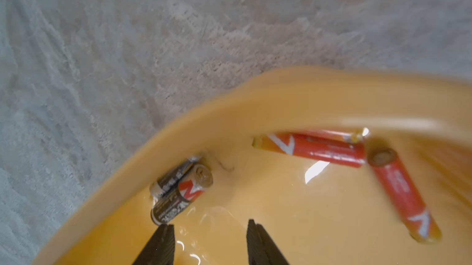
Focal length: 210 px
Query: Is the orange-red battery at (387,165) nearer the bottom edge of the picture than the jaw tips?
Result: no
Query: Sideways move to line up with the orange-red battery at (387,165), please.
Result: 2.7 inches to the right
